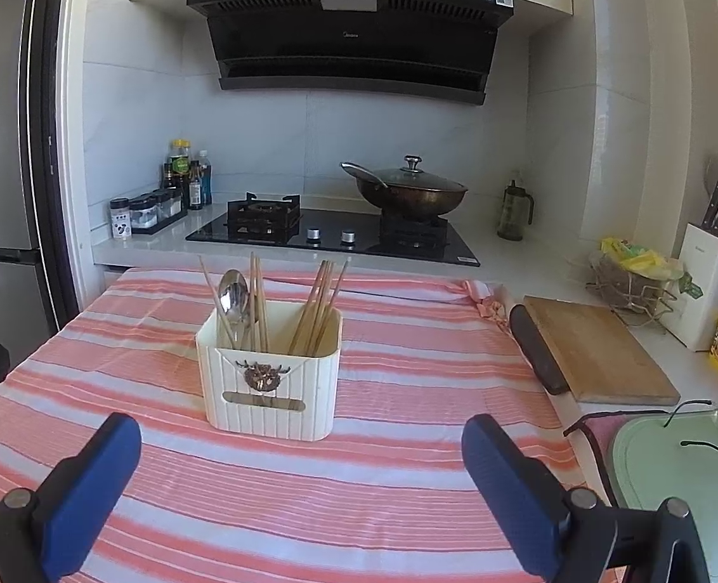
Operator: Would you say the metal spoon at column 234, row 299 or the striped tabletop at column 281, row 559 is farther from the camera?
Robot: The metal spoon.
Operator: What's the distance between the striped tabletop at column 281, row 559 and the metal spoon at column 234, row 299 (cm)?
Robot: Around 31.6 cm.
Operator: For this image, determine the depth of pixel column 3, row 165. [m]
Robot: Around 0.695 m.
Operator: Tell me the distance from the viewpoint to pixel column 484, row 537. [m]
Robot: Its depth is about 0.332 m.
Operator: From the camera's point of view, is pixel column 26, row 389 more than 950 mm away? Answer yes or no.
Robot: no
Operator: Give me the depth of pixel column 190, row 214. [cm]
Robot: Around 117.7 cm.
